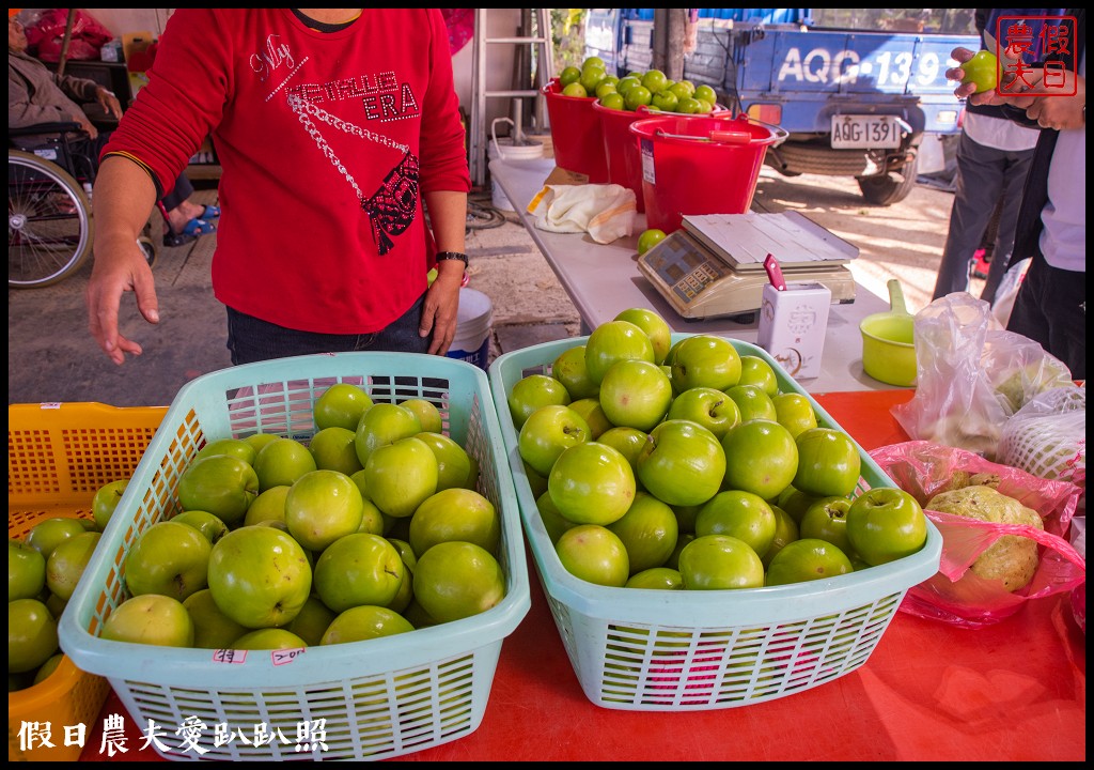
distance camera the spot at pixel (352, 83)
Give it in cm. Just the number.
134

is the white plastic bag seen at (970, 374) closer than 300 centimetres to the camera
Yes

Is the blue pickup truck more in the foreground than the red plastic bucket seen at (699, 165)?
No

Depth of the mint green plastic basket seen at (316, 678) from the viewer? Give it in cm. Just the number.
80

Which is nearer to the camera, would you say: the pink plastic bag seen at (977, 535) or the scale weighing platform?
pink plastic bag

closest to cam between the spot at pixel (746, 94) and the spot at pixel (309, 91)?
spot at pixel (309, 91)

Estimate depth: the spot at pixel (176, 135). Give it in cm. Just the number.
125

